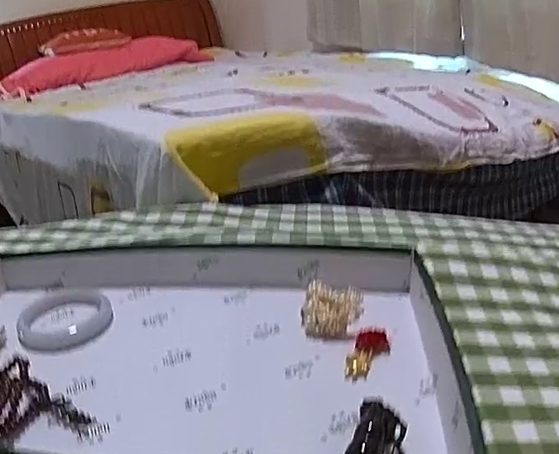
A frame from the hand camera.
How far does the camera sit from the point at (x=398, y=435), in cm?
Roughly 21.8 centimeters from the viewpoint.
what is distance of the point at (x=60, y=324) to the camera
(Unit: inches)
It's about 12.9 inches away.
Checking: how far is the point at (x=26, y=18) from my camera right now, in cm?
I'd say 226.1 centimeters.
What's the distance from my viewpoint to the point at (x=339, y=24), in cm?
Its depth is about 209.1 centimeters.
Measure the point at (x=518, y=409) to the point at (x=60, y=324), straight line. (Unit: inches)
My estimate is 12.0 inches.
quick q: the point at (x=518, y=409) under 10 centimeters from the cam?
nope
